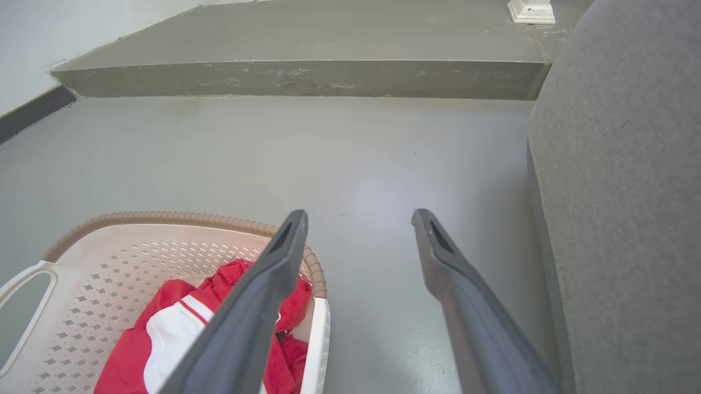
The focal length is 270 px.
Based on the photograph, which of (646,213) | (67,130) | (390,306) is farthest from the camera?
(67,130)

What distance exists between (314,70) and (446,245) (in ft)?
1.602

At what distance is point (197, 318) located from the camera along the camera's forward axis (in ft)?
0.925

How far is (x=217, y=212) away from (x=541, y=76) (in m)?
0.576

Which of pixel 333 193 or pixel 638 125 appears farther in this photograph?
pixel 333 193

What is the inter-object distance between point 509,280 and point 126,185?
638 mm

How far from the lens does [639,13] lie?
14.1 cm

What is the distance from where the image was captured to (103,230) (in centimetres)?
26.6

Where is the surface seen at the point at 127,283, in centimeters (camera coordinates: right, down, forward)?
(-26.4, 10.4, 31.0)

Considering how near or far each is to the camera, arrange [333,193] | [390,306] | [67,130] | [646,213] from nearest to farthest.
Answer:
1. [646,213]
2. [390,306]
3. [333,193]
4. [67,130]

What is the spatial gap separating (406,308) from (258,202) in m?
0.269

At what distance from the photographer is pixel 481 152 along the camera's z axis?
42.9 cm

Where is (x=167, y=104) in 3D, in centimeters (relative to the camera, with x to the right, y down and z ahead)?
(-40.6, -20.4, 58.9)

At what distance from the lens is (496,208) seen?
37.6cm

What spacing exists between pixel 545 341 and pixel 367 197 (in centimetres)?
27.7

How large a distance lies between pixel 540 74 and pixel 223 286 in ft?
1.857

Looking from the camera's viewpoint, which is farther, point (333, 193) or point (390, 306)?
point (333, 193)

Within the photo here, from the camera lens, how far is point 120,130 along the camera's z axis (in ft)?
1.853

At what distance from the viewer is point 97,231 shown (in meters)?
0.264

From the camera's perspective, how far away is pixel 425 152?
0.440m

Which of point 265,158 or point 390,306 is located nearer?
point 390,306

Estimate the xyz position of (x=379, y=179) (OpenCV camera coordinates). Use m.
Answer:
(0.047, -0.027, 0.425)

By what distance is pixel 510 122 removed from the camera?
1.481ft
